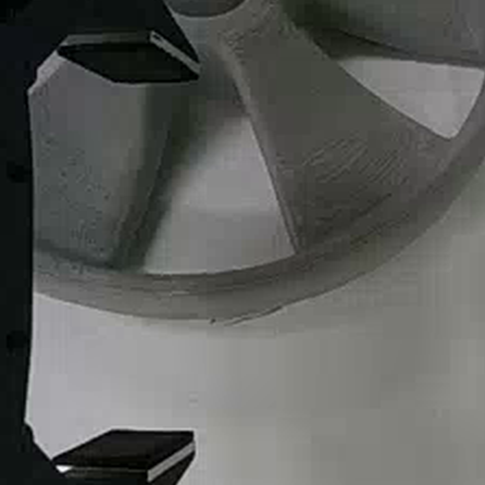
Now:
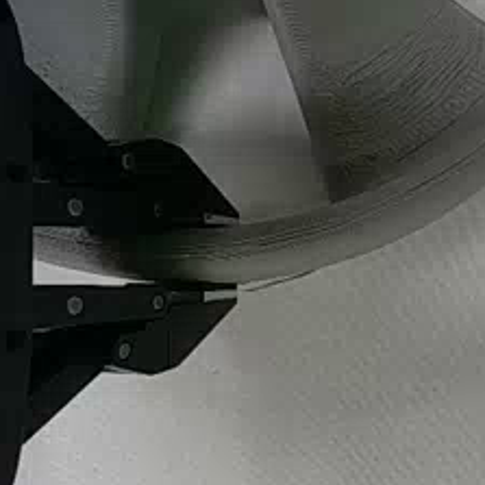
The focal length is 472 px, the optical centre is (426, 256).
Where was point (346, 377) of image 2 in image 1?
[301, 404]
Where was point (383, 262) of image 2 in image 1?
[331, 307]
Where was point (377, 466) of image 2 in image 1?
[328, 481]
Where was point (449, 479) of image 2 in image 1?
out of view
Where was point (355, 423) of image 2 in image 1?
[309, 444]
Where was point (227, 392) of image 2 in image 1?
[199, 423]
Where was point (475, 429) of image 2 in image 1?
[411, 444]
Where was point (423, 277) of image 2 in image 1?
[363, 318]
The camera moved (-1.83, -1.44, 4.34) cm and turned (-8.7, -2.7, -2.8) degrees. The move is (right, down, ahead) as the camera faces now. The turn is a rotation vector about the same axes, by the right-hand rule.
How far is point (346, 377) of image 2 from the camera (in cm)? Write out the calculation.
Same point in image 1: (301, 404)
Lens distortion: small
With the camera's turn undone = (301, 404) rotated by (8.7, 2.7, 2.8) degrees = (323, 322)
Disparity in y = 322 - 377 = -55 px
Pixels from centre = 322 - 256 = 66 px
Depth = (focal length × move down - pixels from centre × move ahead) / disparity = (472 × (-1.44) - 66 × 4.34) / (-55) = (-679.68 - 286.44) / (-55) = -966.12 / (-55) = 17.6 cm
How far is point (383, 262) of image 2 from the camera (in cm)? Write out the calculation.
Same point in image 1: (331, 307)
Lens distortion: small
With the camera's turn undone = (331, 307) rotated by (8.7, 2.7, 2.8) degrees = (354, 231)
Disparity in y = 231 - 262 = -31 px
Pixels from centre = 231 - 256 = -25 px
Depth = (focal length × move down - pixels from centre × move ahead) / disparity = (472 × (-1.44) - (-25) × 4.34) / (-31) = (-679.68 - (-108.5)) / (-31) = -571.18 / (-31) = 18.4 cm
